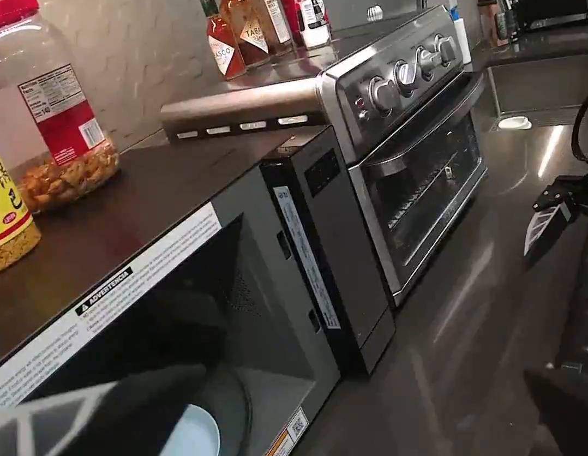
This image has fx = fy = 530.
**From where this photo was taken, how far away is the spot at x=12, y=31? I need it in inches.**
about 22 in

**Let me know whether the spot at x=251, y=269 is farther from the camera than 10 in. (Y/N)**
Y

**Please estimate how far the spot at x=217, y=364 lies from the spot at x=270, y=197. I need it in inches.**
about 10 in

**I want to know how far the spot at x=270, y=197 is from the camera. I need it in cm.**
about 54 cm

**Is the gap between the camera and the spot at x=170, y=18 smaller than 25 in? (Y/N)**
N

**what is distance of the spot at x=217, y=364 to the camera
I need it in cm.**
about 68 cm

